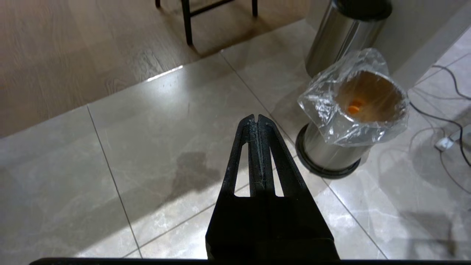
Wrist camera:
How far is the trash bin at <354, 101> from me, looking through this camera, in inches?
The trash bin at <354, 101> appears at a camera distance of 29.6 in.

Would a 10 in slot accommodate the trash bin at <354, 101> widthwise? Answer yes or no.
Yes.

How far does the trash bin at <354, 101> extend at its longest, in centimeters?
The maximum extent of the trash bin at <354, 101> is roughly 36.0 cm.

